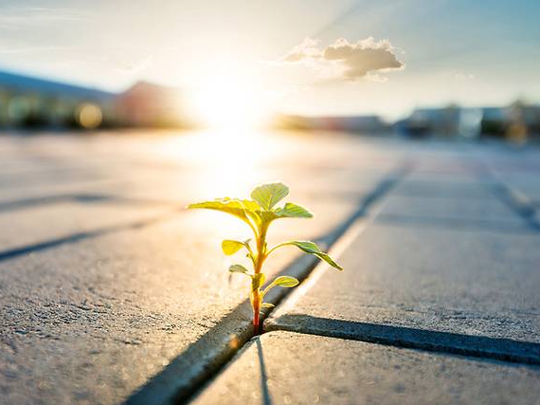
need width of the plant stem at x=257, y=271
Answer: 0.2 cm
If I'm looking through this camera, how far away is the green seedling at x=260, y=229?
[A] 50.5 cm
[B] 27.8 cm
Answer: B
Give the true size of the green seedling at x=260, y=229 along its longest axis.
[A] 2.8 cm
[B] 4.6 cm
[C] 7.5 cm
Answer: B
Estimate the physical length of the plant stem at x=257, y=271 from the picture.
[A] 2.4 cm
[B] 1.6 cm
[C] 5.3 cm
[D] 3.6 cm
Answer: D
